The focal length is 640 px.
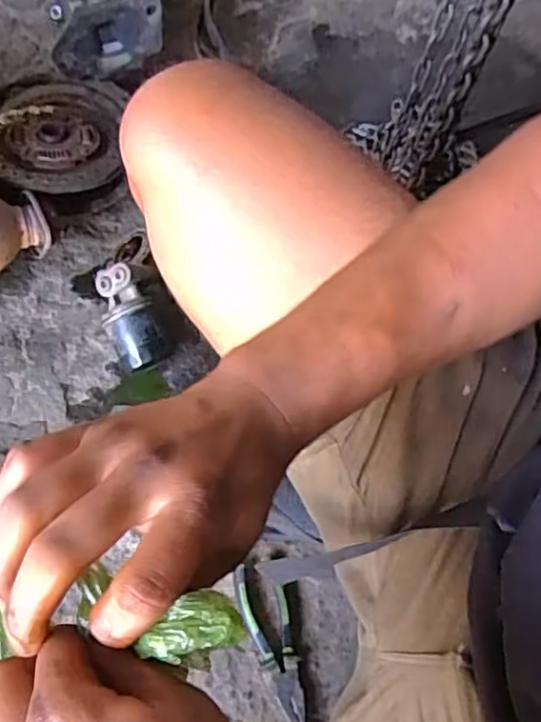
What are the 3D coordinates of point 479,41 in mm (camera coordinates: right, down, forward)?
(172, -265, 658)

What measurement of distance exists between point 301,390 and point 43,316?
1.996 feet

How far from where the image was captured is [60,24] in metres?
1.034

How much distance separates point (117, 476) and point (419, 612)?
25.7 centimetres

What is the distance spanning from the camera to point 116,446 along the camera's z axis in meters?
0.244

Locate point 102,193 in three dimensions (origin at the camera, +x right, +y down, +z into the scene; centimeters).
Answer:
(-21.8, -20.4, 84.6)

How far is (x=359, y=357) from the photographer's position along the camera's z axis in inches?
12.45

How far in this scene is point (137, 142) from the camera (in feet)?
1.513

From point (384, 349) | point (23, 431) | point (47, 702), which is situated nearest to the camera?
point (47, 702)

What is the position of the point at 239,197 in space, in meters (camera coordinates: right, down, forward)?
(-0.023, -0.099, 0.437)

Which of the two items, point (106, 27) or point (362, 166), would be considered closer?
point (362, 166)

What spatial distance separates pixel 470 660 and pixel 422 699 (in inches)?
1.87

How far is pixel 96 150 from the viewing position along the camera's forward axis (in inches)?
33.66

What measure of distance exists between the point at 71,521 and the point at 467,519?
0.852ft

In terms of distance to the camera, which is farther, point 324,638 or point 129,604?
point 324,638

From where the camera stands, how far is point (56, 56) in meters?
0.919

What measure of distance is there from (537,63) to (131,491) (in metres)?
1.123

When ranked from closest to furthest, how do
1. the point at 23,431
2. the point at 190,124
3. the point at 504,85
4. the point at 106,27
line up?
the point at 190,124 → the point at 23,431 → the point at 106,27 → the point at 504,85

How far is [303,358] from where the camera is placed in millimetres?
310

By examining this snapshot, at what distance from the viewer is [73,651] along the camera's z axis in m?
0.211

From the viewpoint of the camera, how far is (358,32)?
1.129 m

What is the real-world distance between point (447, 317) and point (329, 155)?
16.8cm

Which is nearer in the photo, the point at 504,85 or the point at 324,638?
the point at 324,638
